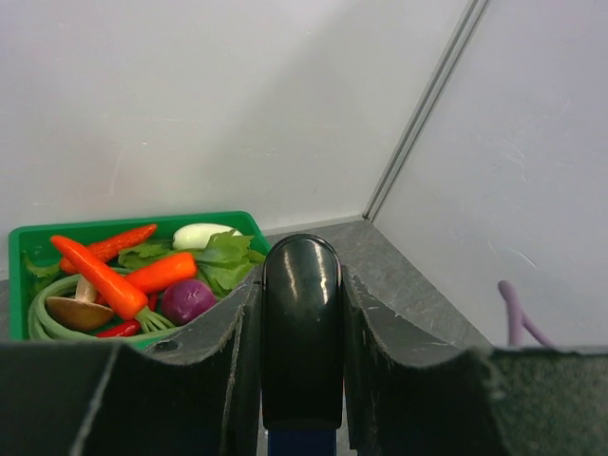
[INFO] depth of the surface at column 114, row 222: 58.7 cm
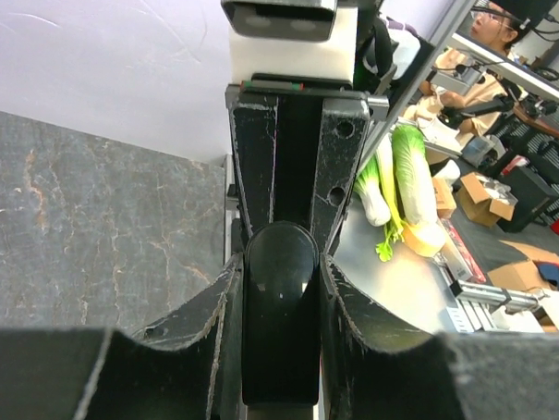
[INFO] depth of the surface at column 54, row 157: 62.4 cm
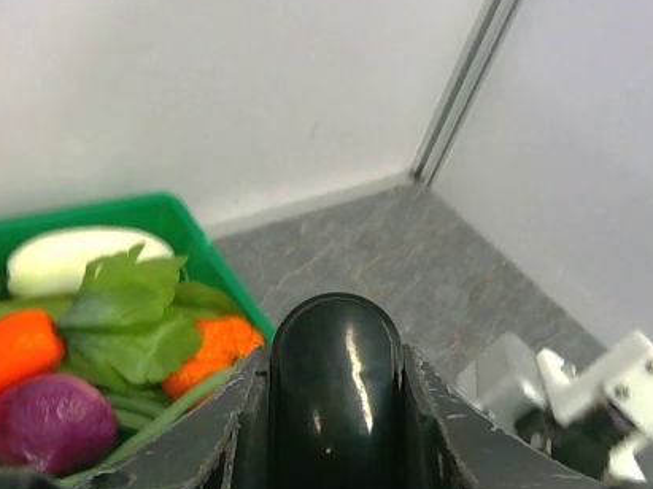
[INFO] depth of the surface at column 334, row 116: 68.1 cm
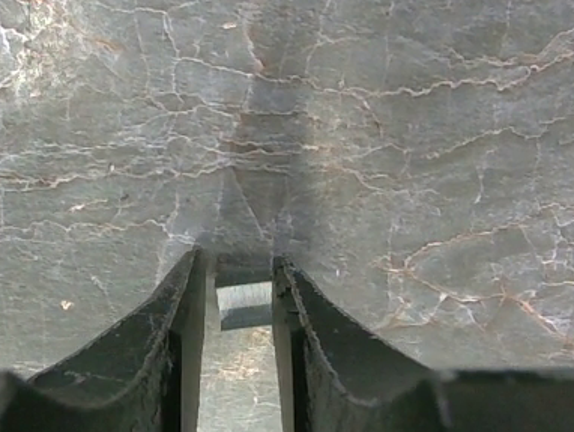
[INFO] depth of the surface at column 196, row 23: 13.4 cm
